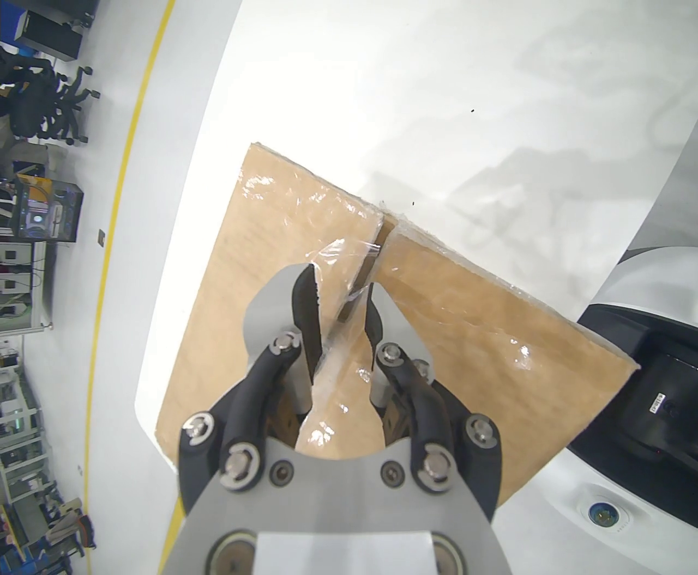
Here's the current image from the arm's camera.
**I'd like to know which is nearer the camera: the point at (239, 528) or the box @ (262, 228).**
the point at (239, 528)

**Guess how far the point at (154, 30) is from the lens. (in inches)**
roughly 59.2 inches

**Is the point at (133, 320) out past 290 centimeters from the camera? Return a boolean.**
false

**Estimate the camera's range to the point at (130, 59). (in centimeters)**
roughly 162.8 centimeters

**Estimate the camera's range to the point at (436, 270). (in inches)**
roughly 5.1 inches

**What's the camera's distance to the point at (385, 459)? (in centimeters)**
roughly 6.5 centimeters

